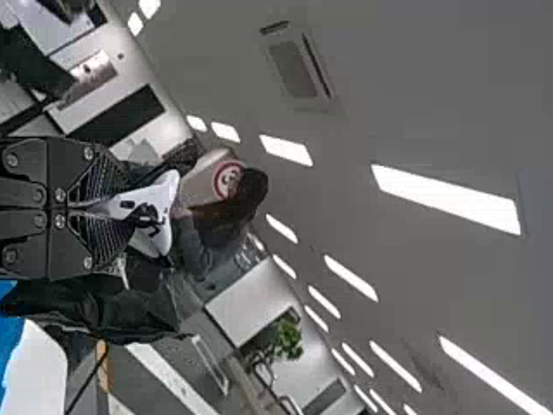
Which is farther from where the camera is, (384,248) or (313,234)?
(313,234)

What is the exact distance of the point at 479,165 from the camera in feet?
7.913

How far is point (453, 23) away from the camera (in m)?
1.985

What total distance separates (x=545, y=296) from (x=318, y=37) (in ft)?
8.015

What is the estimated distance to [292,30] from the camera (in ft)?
10.282

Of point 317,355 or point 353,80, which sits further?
point 317,355

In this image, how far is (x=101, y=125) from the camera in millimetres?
7188

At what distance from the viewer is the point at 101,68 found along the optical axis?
6.985 metres

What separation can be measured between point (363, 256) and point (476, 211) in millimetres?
2238

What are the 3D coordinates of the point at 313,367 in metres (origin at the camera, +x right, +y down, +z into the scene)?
(0.853, 3.780, 8.930)

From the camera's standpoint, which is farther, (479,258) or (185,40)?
(185,40)

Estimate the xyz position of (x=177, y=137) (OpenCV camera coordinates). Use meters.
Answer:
(-2.153, -1.508, 7.933)

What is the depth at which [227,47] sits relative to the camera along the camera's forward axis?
14.211ft

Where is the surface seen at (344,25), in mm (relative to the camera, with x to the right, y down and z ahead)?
(467, -1268, 2626)

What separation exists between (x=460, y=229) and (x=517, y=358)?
1.372 meters

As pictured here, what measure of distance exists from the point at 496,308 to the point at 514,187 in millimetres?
1335

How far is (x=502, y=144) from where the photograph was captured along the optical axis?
2.187 meters

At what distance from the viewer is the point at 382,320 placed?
5519mm

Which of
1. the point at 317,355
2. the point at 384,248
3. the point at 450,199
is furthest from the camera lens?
the point at 317,355

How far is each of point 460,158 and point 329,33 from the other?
1295 millimetres

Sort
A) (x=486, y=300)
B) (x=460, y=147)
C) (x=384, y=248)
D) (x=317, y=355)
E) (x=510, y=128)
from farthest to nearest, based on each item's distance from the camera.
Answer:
(x=317, y=355), (x=384, y=248), (x=486, y=300), (x=460, y=147), (x=510, y=128)

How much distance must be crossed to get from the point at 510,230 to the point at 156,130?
6843 mm

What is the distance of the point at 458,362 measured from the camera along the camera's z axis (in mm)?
4355
